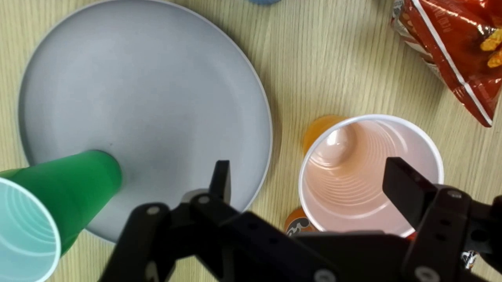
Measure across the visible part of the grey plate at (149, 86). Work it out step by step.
True span ≈ 26.5 cm
Opposite edges: (22, 142), (261, 84)
Apparent span = √((261 − 22)² + (142 − 84)²) = 246 px
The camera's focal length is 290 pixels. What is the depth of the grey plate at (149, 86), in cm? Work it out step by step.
Depth = focal length × true span ÷ apparent span = 290 × 26.5 ÷ 246 = 31.2 cm
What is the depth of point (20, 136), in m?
0.306
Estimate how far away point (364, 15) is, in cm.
27.9
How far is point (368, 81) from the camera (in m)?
0.292
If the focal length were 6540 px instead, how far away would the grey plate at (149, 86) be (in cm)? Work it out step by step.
Depth = focal length × true span ÷ apparent span = 6540 × 26.5 ÷ 246 = 704.5 cm
